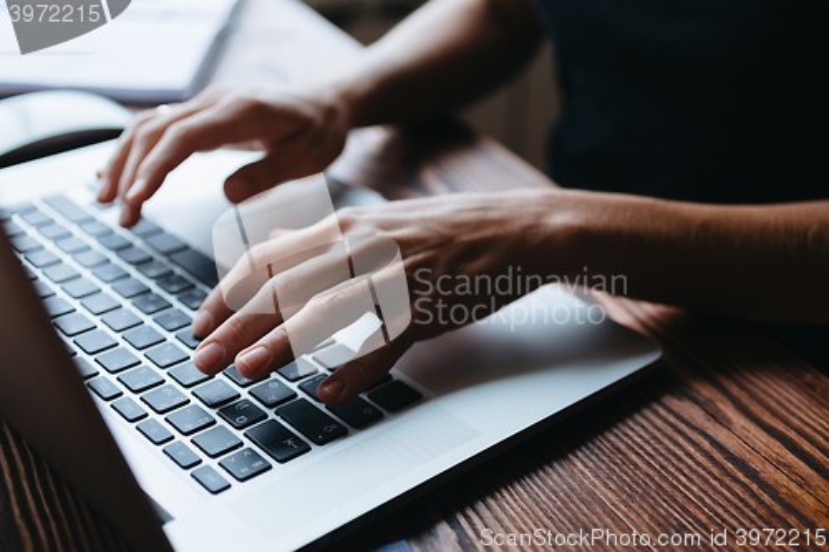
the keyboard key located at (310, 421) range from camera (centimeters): 35.5
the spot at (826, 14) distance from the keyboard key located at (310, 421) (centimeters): 37.3
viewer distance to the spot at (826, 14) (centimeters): 52.3
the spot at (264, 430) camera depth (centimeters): 35.0
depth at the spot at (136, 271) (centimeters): 44.4
